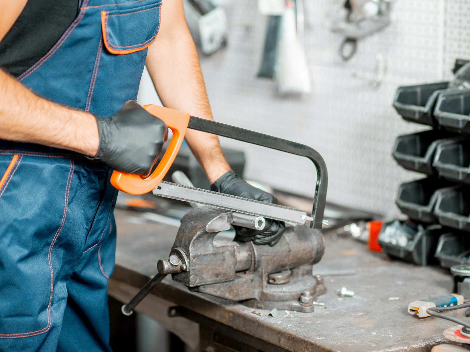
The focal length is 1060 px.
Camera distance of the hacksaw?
1.94 metres.

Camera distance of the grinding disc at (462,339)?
1.79 metres.

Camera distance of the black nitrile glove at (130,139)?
1.76 metres.

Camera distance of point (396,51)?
2.57 metres.

